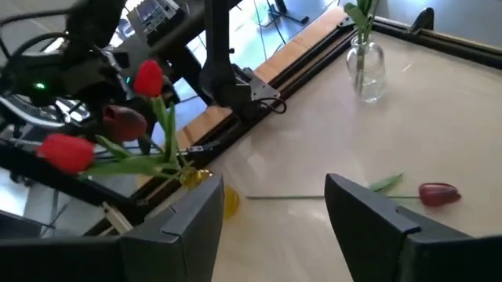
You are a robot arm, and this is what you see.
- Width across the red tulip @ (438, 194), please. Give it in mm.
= 30
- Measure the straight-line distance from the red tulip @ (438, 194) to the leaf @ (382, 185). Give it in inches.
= 3.0
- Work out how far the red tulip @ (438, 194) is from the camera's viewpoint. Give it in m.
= 0.347
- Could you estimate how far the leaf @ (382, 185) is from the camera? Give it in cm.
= 40.8
